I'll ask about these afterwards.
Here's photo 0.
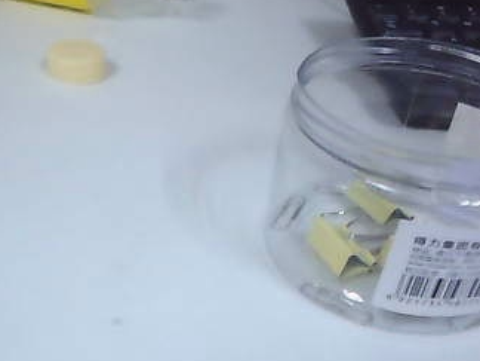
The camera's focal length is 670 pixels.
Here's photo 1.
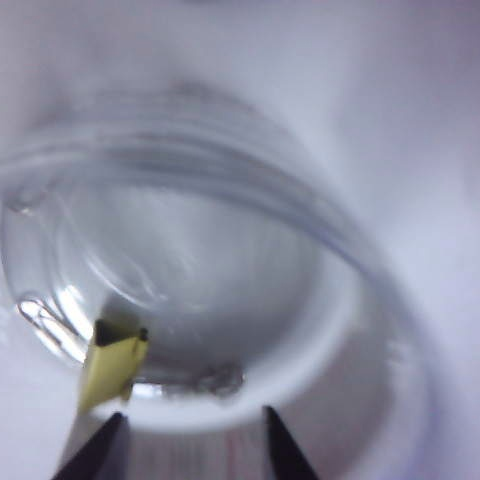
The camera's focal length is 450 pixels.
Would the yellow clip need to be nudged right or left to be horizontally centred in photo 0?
Left
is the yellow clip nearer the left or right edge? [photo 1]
Left
